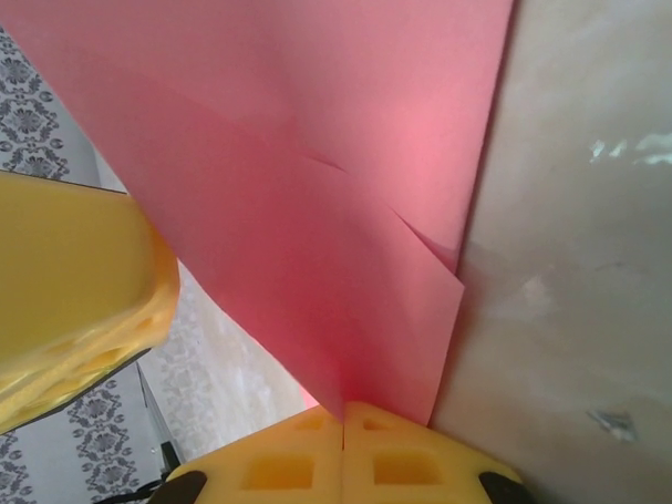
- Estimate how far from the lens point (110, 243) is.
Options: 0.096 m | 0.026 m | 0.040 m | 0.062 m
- 0.062 m
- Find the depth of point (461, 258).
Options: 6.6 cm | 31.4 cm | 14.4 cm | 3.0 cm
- 6.6 cm
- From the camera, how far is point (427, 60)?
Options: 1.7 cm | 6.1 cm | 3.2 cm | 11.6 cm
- 6.1 cm
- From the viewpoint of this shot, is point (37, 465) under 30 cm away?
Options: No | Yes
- No
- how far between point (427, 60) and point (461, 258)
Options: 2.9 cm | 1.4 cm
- 2.9 cm
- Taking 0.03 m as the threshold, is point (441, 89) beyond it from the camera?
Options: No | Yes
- Yes
